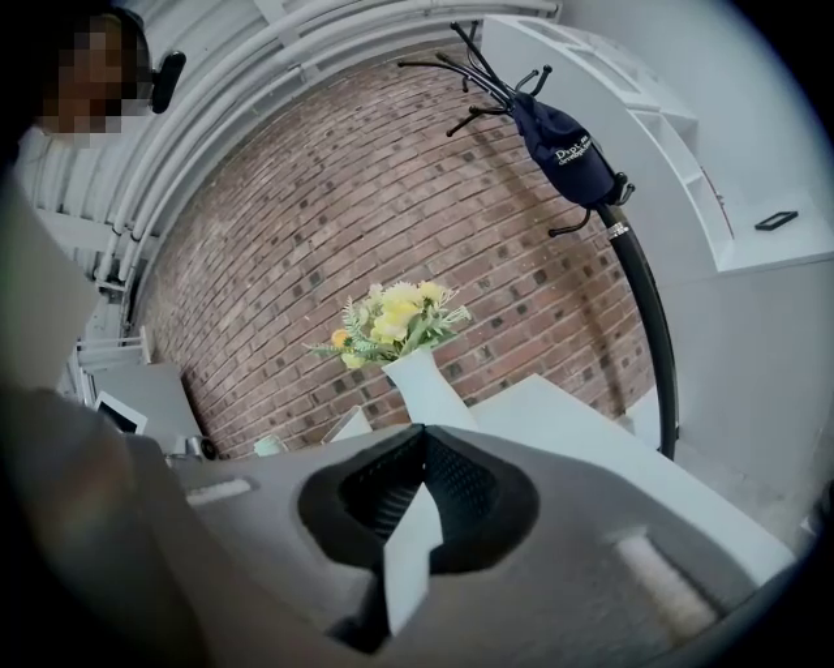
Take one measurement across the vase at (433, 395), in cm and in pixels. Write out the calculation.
True span ≈ 7.5 cm
Edges: (408, 411), (450, 385)
Span in the image = √((450 - 408)² + (411 - 385)²) = 49 px
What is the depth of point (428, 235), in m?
0.578
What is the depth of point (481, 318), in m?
0.573
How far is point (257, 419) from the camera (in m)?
0.679
